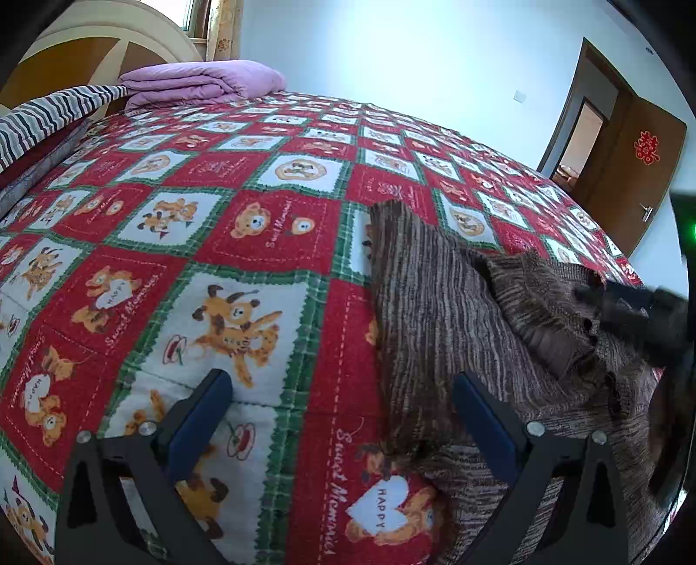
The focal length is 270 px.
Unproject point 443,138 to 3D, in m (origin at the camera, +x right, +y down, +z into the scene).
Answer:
(0.290, -0.444, 0.617)

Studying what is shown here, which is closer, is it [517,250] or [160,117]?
[517,250]

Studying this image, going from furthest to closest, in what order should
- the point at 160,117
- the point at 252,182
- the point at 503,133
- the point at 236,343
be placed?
1. the point at 503,133
2. the point at 160,117
3. the point at 252,182
4. the point at 236,343

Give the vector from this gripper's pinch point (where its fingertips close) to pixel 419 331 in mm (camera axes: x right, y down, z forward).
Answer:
(41, -16, 4)

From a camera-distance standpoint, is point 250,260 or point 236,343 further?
point 250,260

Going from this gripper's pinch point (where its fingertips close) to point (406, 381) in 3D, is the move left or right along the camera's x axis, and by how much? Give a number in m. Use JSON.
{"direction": "right", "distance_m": 0.030}

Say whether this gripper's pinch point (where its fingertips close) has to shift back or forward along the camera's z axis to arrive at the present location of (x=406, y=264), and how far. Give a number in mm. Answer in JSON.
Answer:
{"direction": "forward", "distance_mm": 36}

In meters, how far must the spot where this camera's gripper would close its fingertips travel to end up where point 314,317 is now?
0.03

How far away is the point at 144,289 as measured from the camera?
0.12 metres

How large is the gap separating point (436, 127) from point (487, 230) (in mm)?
750

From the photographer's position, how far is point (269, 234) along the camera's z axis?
0.562ft

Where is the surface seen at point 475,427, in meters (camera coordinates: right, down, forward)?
(0.050, 0.049, 0.081)

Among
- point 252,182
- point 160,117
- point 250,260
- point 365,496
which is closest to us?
point 365,496

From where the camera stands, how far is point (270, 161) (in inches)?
9.89

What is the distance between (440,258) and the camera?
0.18 meters

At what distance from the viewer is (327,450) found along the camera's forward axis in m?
0.09

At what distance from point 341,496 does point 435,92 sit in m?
1.91

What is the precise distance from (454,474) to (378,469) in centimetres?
3.3

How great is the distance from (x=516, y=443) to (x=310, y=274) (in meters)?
0.13

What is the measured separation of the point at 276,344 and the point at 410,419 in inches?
2.69

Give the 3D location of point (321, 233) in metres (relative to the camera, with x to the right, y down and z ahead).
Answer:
(-0.014, -0.043, 0.181)

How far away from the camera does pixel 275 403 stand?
10.0 centimetres

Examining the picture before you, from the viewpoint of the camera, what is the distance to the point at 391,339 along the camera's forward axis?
5.05 inches

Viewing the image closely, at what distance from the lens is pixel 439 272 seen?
6.72 inches

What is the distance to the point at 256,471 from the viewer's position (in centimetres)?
7.9

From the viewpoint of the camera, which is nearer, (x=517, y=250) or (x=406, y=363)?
(x=406, y=363)

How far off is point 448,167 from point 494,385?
0.39 metres
